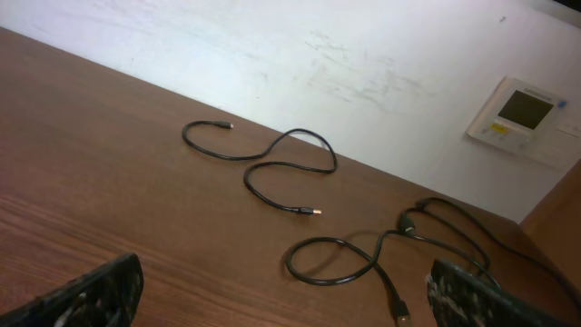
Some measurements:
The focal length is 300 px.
Length of the straight line joining the spot at pixel <80, 268> and the wall control panel at pixel <519, 113>? Use cm. Leave out the unit.
=> 71.2
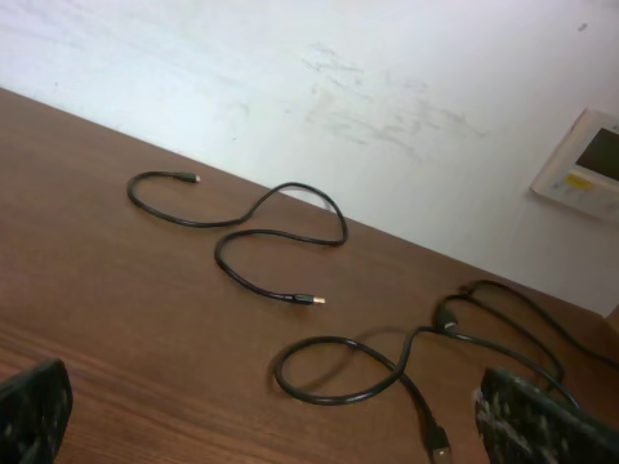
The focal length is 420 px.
Length of the straight line joining the wall panel at pixel <610, 160> and the spot at pixel <298, 267>? Use cm. Leave out the unit.
=> 44.9
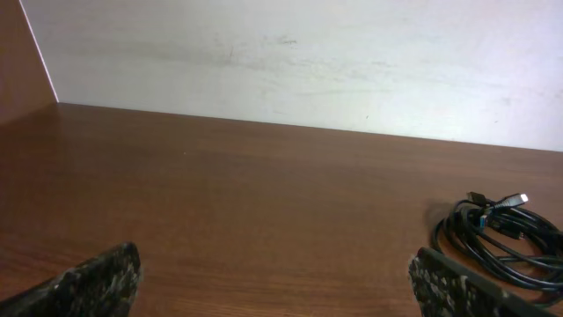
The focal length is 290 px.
Length of the straight line joining the spot at pixel <465, 103> and the white wall at pixel <299, 61>? Use cm. Leave out the unit.
=> 35.0
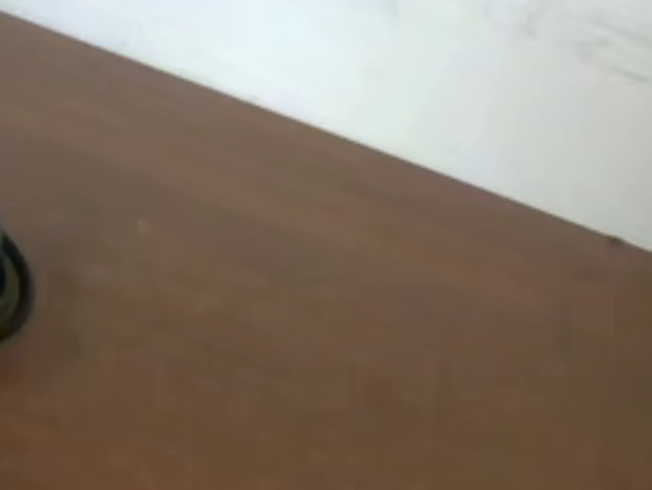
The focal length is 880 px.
Length of the straight line joining the spot at pixel <539, 253> and the spot at pixel <369, 293>? Use cm. Leave out the unit.
=> 15.3
